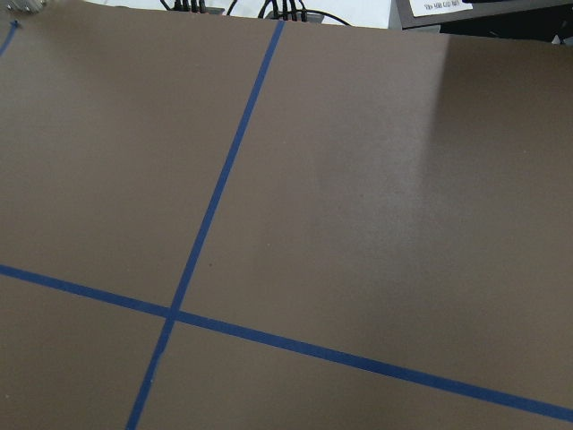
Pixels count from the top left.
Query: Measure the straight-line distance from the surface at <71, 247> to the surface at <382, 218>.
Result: 13.3 in
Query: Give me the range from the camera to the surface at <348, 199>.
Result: 17.1 in
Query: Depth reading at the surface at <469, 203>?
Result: 16.4 in
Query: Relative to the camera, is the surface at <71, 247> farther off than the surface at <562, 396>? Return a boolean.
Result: True
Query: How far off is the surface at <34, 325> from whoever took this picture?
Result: 16.7 in
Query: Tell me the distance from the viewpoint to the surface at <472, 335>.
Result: 14.6 in
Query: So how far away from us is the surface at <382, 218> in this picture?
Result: 16.7 in
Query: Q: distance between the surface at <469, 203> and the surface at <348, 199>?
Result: 4.8 in
